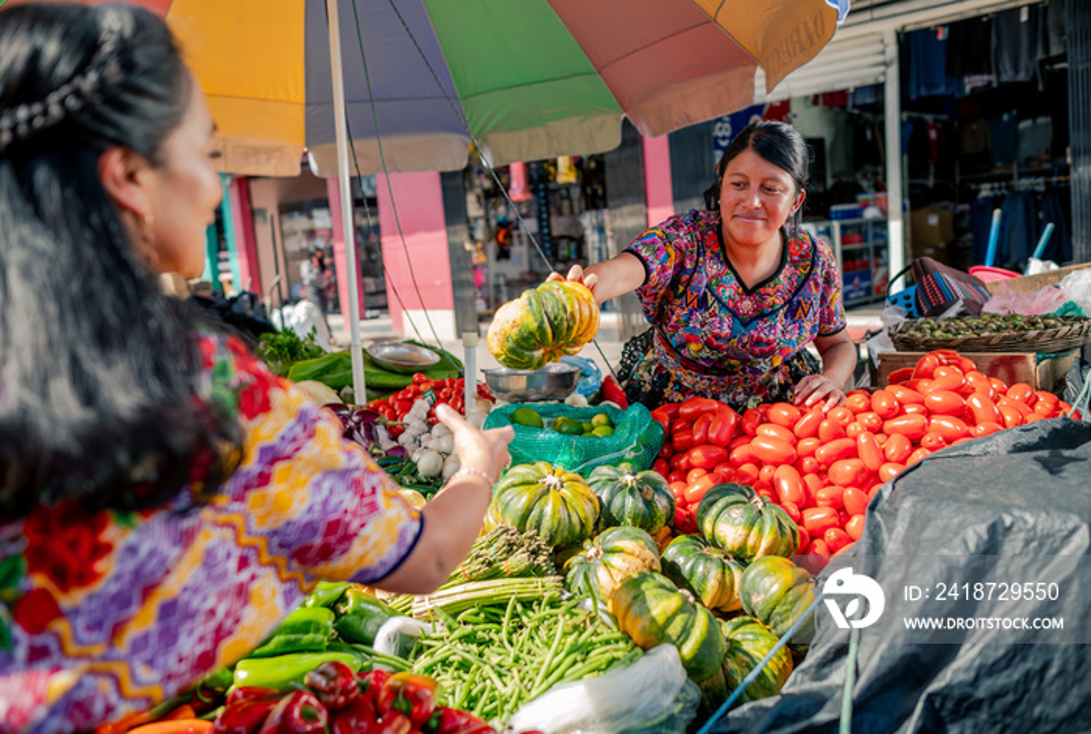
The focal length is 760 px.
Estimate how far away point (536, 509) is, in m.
2.41
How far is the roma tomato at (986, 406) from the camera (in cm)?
277.1
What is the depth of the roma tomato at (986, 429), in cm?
269.4
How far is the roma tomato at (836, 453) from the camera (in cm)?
272.5
